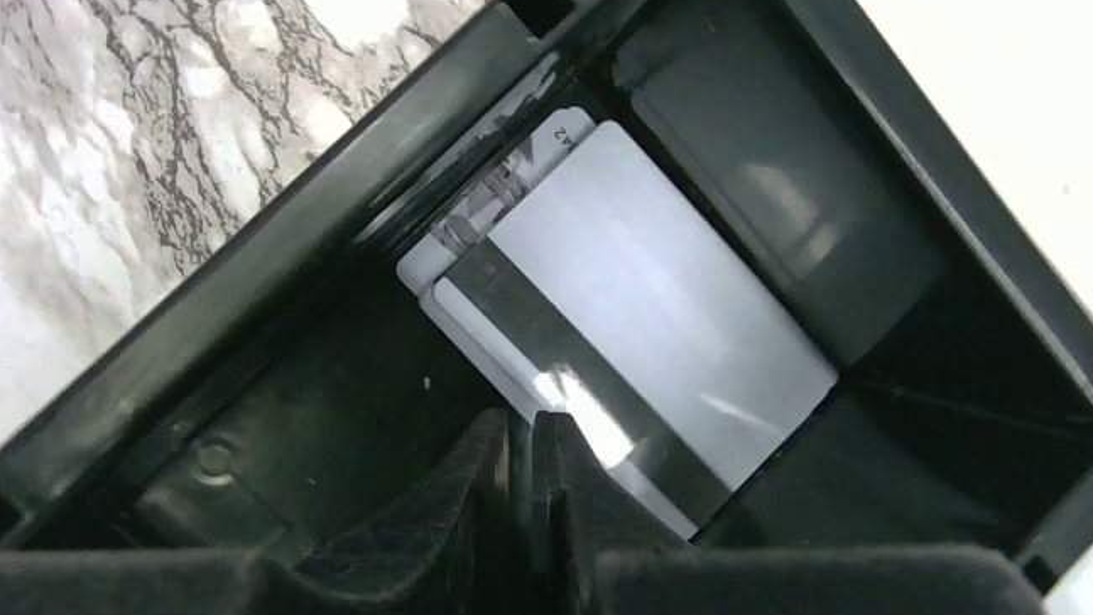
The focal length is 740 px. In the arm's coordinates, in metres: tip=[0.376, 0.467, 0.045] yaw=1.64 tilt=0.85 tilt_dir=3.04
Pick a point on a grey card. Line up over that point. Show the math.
Grey card: at (647, 330)
Going straight down, the gripper lands at: (510, 409)
Error right in the image ≈ 0.032 m
Error up in the image ≈ 0.018 m
Image right, in the arm's axes = (cos(yaw), sin(yaw)) = (cos(1.64), sin(1.64)) = (-0.069, 0.998)
Image up, in the arm's axes = (-sin(yaw), cos(yaw)) = (-0.998, -0.069)
Move = error right × image right + error up × image up = 0.032 × (-0.069, 0.998) + 0.018 × (-0.998, -0.069) = (-0.020, 0.031) m
New position = tip + move = (0.376, 0.467) + (-0.020, 0.031) = (0.356, 0.498) m
Length of the move = √((-0.020)² + 0.031²) = 0.037 m
Lined up before moving (within 0.02 m)? 0.037 ≥ 0.02, so no
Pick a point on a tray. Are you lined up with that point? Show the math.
Tray: at (223, 330)
Going straight down, the gripper lands at: (510, 409)
Error right in the image ≈ -0.044 m
Error up in the image ≈ 0.021 m
Image right, in the arm's axes = (cos(yaw), sin(yaw)) = (cos(1.64), sin(1.64)) = (-0.069, 0.998)
Image up, in the arm's axes = (-sin(yaw), cos(yaw)) = (-0.998, -0.069)
Move = error right × image right + error up × image up = -0.044 × (-0.069, 0.998) + 0.021 × (-0.998, -0.069) = (-0.018, -0.045) m
New position = tip + move = (0.376, 0.467) + (-0.018, -0.045) = (0.358, 0.422) m
Length of the move = √((-0.018)² + (-0.045)²) = 0.048 m
Lined up (within 0.02 m)? 0.048 ≥ 0.02, so no
